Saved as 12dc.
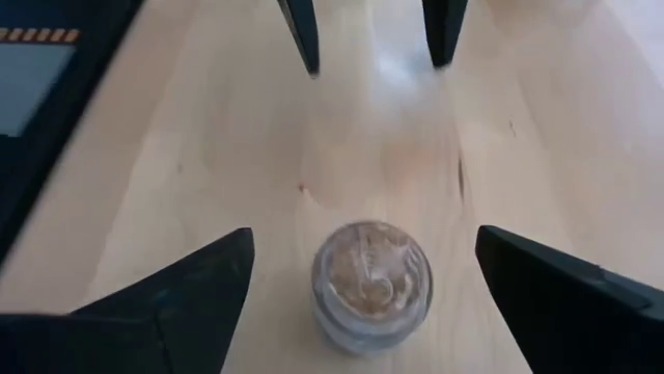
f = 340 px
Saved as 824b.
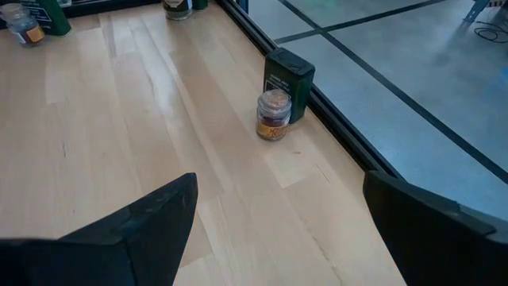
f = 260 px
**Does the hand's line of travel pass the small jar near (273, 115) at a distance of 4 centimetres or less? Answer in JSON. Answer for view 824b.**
{"value": true}

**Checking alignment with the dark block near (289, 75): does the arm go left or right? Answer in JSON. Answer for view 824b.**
{"value": "right"}

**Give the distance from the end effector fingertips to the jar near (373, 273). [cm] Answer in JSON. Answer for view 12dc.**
{"value_cm": 0.9}

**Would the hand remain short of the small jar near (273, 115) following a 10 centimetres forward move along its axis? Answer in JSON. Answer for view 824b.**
{"value": true}

